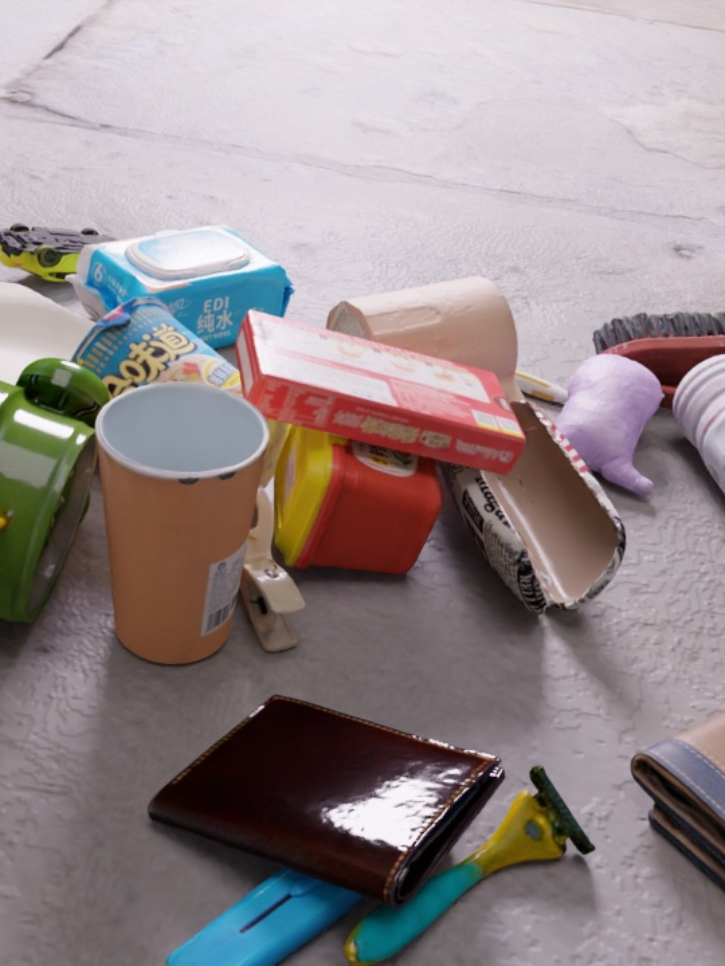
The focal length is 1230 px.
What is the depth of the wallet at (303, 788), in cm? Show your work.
Edge pixels: (149, 815), (503, 770)
Real size ≈ 15.1 cm
Apparent size = √((503 − 149)² + (815 − 770)²) = 357 px
Depth = focal length × real size ÷ apparent size = 1230 × 15.1 ÷ 357 = 52.0 cm
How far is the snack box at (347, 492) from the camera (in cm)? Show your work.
Edge pixels: (274, 500), (442, 500)
Real size ≈ 9.3 cm
Apparent size = 442 − 274 = 168 px
Depth = focal length × real size ÷ apparent size = 1230 × 9.3 ÷ 168 = 68.1 cm
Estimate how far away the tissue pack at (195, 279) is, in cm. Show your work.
Edge pixels: (81, 254), (287, 306)
Real size ≈ 15.0 cm
Apparent size = √((287 − 81)² + (306 − 254)²) = 212 px
Depth = focal length × real size ÷ apparent size = 1230 × 15.0 ÷ 212 = 87.0 cm
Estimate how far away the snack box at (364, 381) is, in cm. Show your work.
Edge pixels: (238, 359), (522, 433)
Real size ≈ 15.9 cm
Apparent size = √((522 − 238)² + (433 − 359)²) = 293 px
Depth = focal length × real size ÷ apparent size = 1230 × 15.9 ÷ 293 = 66.7 cm
